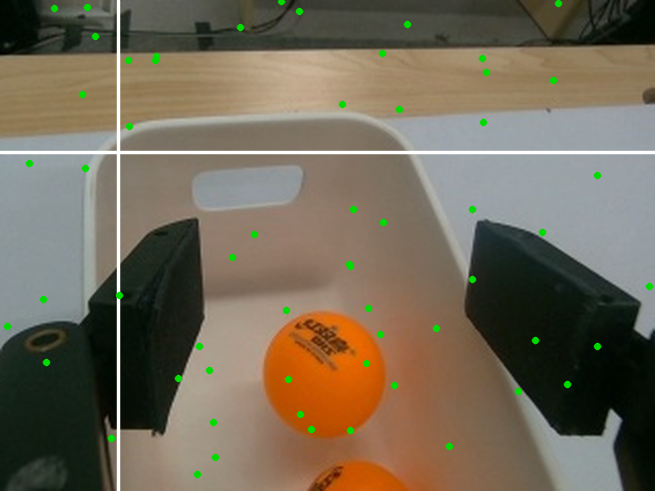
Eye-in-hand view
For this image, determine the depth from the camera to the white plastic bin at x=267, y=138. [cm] 14.8 cm
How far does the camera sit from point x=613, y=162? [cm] 31.6 cm
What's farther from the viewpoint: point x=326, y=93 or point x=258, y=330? Point x=326, y=93
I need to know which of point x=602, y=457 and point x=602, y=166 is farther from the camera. Point x=602, y=166
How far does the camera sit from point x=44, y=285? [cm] 19.8 cm
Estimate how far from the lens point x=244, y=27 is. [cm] 147.9 cm
